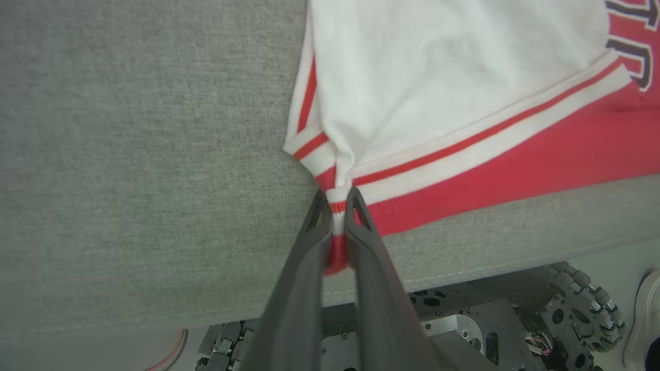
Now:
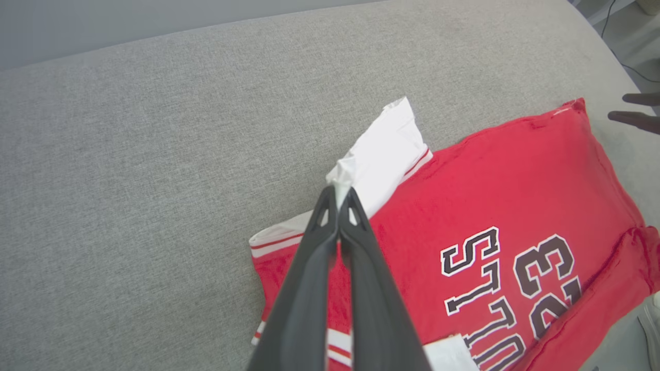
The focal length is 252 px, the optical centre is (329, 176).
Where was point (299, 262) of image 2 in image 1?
on the gripper
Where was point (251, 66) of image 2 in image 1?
out of view
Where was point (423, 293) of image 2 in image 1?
out of view
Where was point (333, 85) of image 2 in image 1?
out of view
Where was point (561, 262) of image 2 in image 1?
out of view
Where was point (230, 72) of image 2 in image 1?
out of view
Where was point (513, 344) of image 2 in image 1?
[646, 61]
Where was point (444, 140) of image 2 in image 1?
out of view
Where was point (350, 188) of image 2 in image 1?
moved
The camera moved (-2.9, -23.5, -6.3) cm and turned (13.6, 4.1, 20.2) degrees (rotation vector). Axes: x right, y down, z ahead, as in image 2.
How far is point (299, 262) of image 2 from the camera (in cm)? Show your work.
Match in image 1: it moves with the camera, so can't triangulate
Depth ≈ 6.9 cm
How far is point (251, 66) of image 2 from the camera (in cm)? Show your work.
Match in image 1: out of view, so can't triangulate
Depth ≈ 24.2 cm
